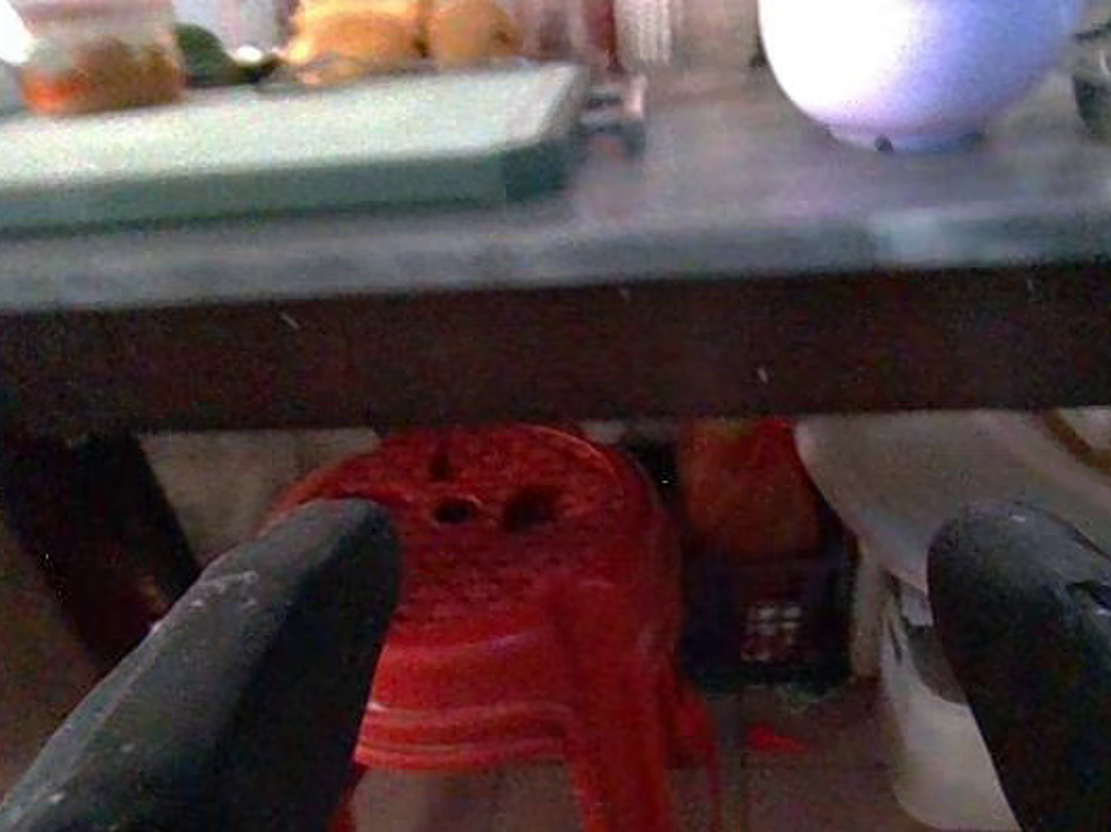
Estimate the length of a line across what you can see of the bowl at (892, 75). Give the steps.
Real span ≈ 10.7 cm
Edge pixels: (777, 75), (1043, 75)
Span in pixels = 1043 - 777 = 266 px
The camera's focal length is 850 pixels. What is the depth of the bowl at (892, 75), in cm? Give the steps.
Depth = focal length × real span / span in pixels = 850 × 10.7 / 266 = 34.2 cm
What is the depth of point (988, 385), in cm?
33.5
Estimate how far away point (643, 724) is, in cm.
57.9
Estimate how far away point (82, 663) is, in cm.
49.1
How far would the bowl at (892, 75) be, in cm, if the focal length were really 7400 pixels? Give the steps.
Depth = focal length × real span / span in pixels = 7400 × 10.7 / 266 = 297.7 cm
